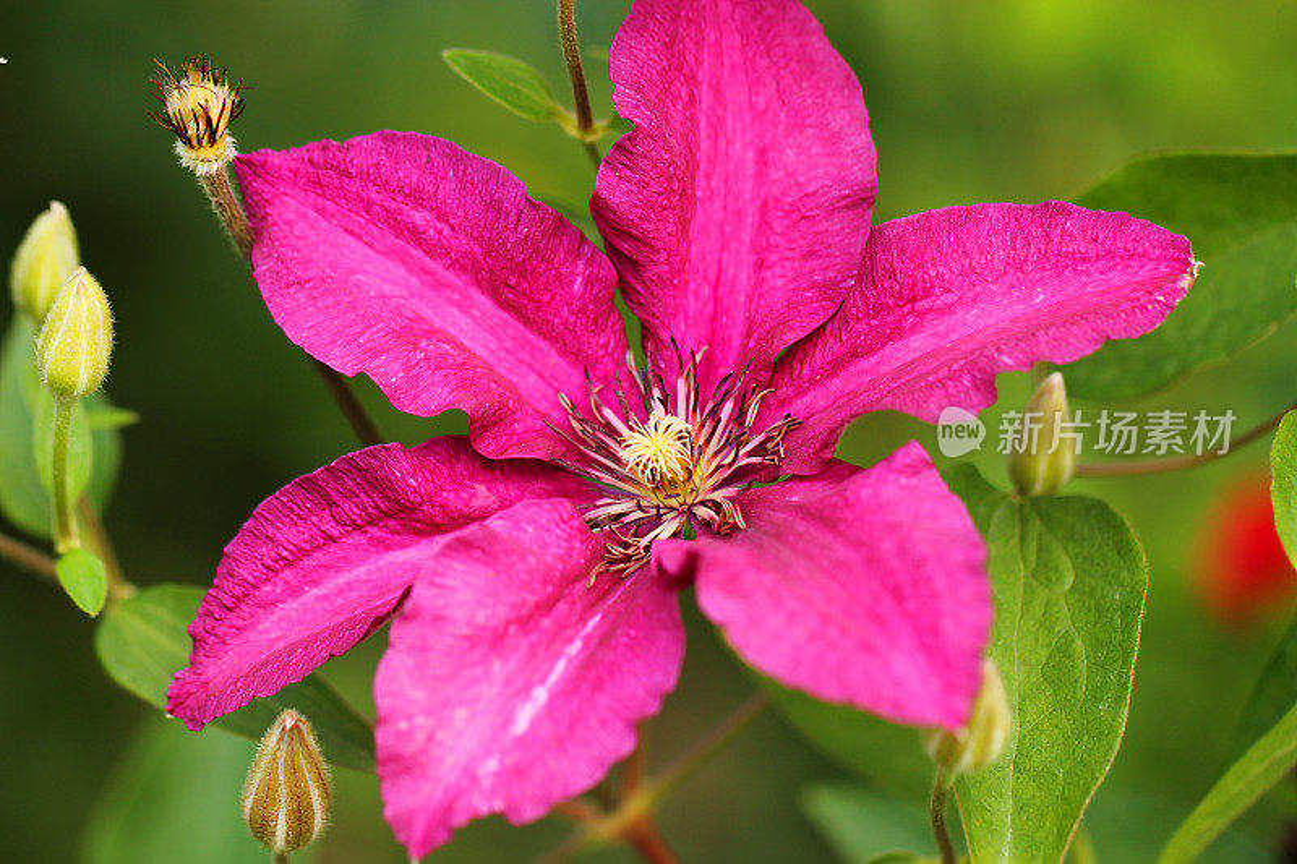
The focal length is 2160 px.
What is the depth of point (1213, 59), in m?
0.44
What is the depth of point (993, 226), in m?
0.28
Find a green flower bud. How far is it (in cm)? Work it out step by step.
Location: (287, 787)
Edge pixels: (282, 853), (292, 710)
Span in the image = sqrt((292 - 282)^2 + (853 - 710)^2) = 143 px
Real span: about 1.9 cm
Distance from the camera = focal length * real span / span in the image = 2160 * 1.9 / 143 = 28.7 cm
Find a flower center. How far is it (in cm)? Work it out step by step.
Location: (670, 457)
Edge pixels: (584, 514), (770, 391)
Span in the image = sqrt((770 - 584)^2 + (514 - 391)^2) = 223 px
Real span: about 3.1 cm
Distance from the camera = focal length * real span / span in the image = 2160 * 3.1 / 223 = 30.0 cm
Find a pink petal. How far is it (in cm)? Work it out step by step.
Location: (975, 312)
Edge pixels: (767, 402), (1182, 237)
Span in the image = sqrt((1182 - 767)^2 + (402 - 237)^2) = 447 px
Real span: about 5.9 cm
Distance from the camera = focal length * real span / span in the image = 2160 * 5.9 / 447 = 28.5 cm
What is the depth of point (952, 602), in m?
0.25
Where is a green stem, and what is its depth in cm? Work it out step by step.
Location: (62, 477)
Edge pixels: (60, 396), (64, 551)
Span in the image = sqrt((64 - 60)^2 + (551 - 396)^2) = 155 px
Real span: about 2.3 cm
Distance from the camera = focal length * real span / span in the image = 2160 * 2.3 / 155 = 32.1 cm
